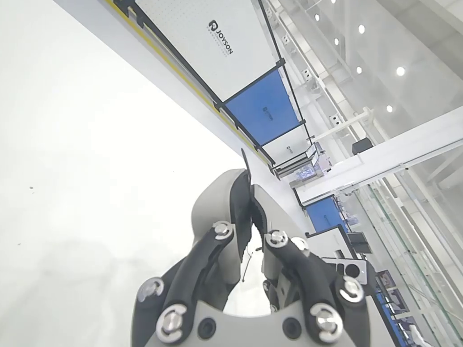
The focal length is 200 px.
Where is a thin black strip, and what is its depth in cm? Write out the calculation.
Position in the image: (279, 64)
Endpoints: (225, 103), (284, 60)
Apparent size = sqrt((284 - 225)^2 + (103 - 60)^2) = 73 px
Real size: about 84.7 cm
Distance = focal length * real size / apparent size = 200 * 84.7 / 73 = 232.1 cm
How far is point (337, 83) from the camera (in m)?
5.214
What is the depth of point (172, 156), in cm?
39.2
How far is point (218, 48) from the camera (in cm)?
202.7
